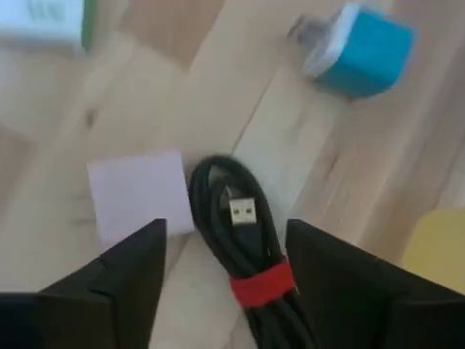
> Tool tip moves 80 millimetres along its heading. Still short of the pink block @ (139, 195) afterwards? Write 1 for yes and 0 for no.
0
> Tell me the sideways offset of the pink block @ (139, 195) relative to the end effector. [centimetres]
Left by 3.6 centimetres
